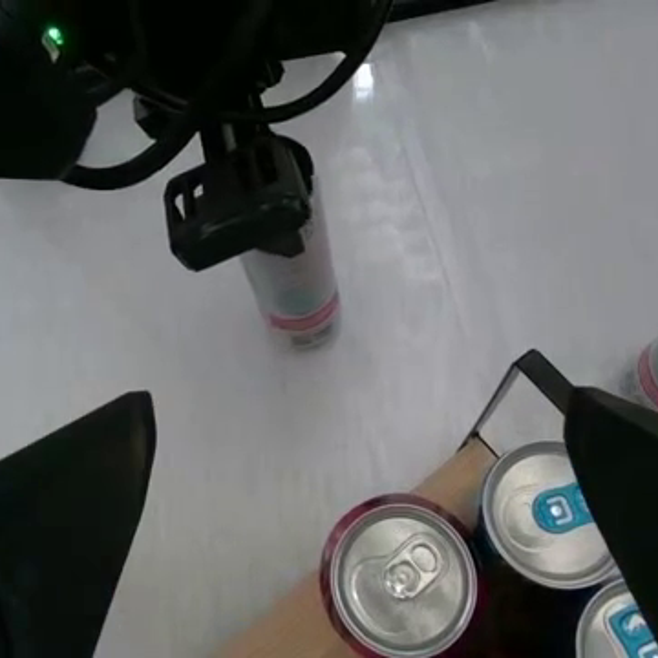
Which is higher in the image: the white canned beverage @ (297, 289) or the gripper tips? the white canned beverage @ (297, 289)
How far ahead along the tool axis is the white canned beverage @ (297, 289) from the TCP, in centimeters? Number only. 23.8
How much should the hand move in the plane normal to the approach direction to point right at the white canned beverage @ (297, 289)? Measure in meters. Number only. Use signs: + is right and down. [-0.015, 0.047]
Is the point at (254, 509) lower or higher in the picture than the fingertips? lower
